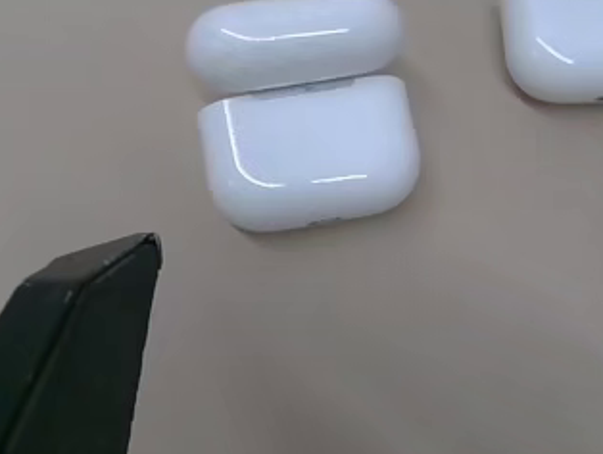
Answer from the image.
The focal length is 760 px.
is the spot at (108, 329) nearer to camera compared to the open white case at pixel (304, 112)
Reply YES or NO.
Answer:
YES.
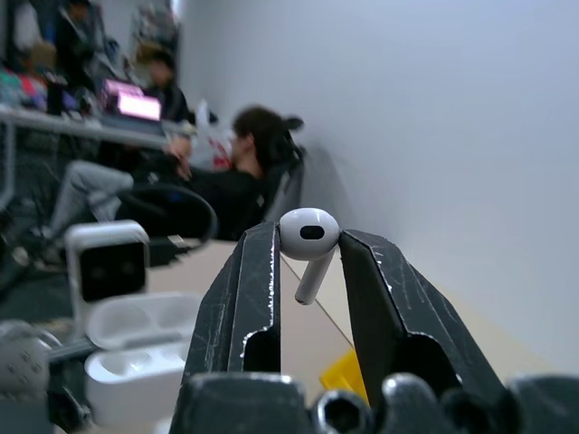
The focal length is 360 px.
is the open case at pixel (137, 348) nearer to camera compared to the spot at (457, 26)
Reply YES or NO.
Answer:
YES.
